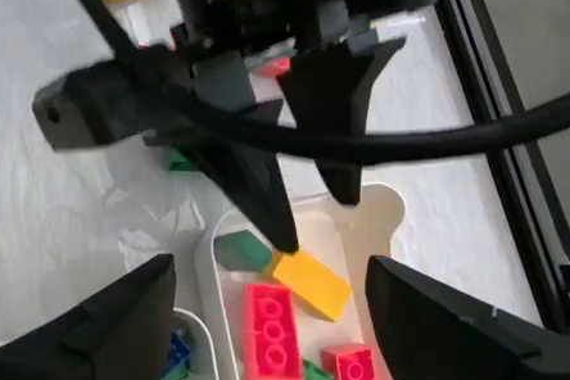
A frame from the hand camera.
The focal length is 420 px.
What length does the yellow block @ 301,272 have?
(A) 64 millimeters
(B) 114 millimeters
A
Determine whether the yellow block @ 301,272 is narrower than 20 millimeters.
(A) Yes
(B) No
B
